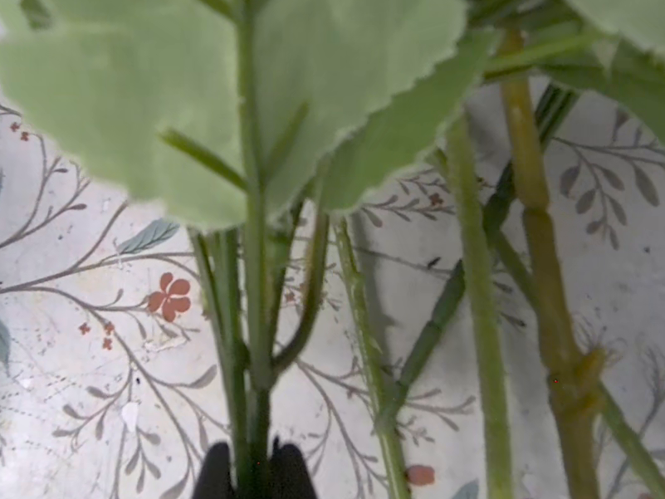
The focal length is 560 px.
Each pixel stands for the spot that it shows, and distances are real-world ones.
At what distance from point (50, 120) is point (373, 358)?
0.139 m

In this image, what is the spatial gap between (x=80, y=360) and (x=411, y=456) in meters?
0.116

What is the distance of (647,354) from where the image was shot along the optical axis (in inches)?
6.88

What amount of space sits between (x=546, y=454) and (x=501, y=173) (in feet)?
0.249

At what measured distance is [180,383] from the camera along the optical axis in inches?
7.58

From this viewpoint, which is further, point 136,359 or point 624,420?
point 136,359

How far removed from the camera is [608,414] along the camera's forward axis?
0.574 feet

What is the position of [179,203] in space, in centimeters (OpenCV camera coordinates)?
(-1.9, -0.5, 6.6)

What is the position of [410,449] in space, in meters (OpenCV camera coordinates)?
(0.021, 0.054, 0.182)

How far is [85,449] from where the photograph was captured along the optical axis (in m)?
0.195

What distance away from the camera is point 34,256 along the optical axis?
20.5 centimetres

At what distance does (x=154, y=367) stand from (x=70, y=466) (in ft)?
0.141

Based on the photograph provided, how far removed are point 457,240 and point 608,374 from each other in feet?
0.171

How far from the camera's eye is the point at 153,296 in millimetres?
197

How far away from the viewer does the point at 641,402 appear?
174 millimetres

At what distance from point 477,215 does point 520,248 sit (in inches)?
0.83

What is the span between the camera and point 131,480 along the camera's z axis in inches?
7.57

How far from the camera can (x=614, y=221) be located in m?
0.178

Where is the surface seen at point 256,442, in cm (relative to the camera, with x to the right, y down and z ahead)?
(-1.2, 2.6, 8.8)
